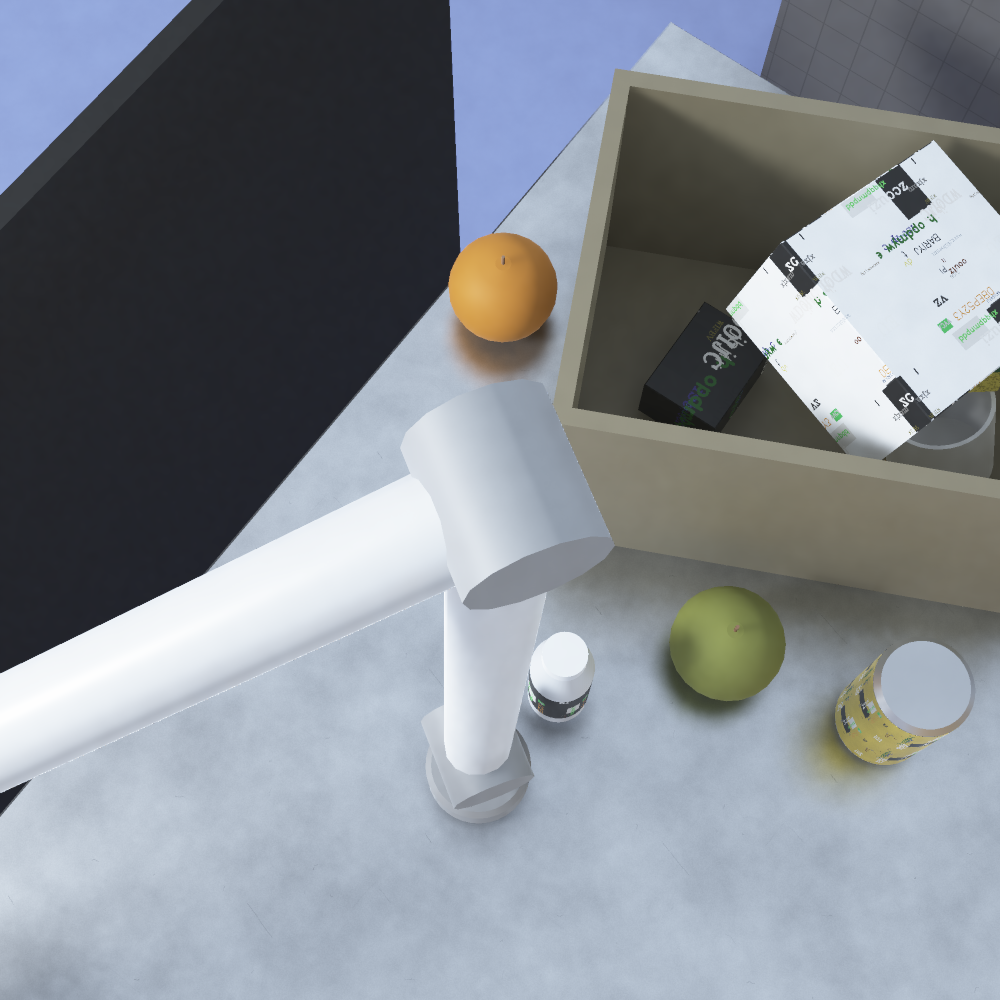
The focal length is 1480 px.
(1) How much distance separates the camera from the bottle at (560,677)? Measure in millimetres. Just the number.
Solution: 958
(2) How far does the box at (884,304) lie from the point of view of this shot? Measure in millimetres. Just the number.
Solution: 909
(3) Estimate the distance between the camera and the can at (905,701). Measure in millimetres. Just the number.
Solution: 950
(4) How far do you reckon the point at (854,99) is from the bottle at (560,677)? Measure in millimetres. Just the number.
Solution: 961
(5) At what distance from the camera does the point at (474,289) appear? Measure in millimetres. Just the number.
Solution: 1104
(6) What's the distance from my viewpoint to the point at (905,262)? Measure in millimetres. Just the number.
Solution: 925
